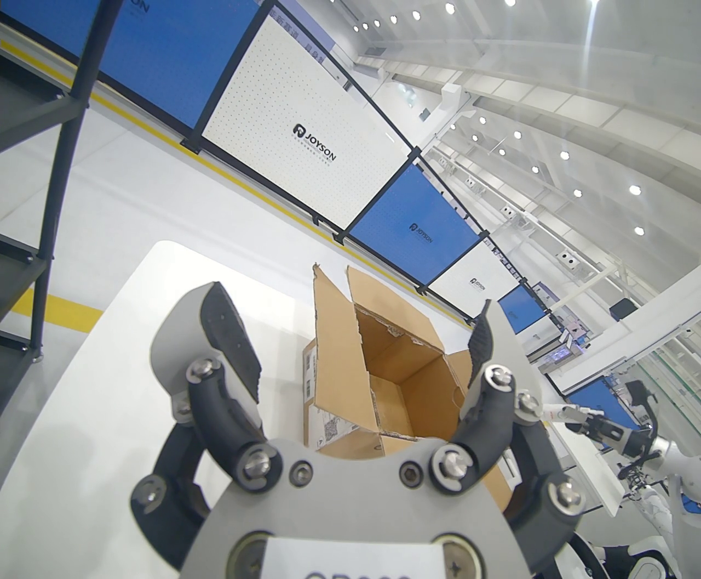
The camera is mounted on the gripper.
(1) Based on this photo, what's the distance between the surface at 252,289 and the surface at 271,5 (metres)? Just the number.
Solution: 2.07
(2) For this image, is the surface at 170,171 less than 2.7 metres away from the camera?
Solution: Yes.
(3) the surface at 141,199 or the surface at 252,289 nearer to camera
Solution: surface at 252,289
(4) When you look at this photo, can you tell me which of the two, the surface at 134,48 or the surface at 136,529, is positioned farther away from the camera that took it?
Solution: surface at 134,48
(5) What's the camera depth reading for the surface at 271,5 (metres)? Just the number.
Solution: 1.53
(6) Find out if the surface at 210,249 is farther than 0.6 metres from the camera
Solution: Yes.
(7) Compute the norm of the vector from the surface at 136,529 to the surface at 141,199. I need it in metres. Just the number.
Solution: 1.55
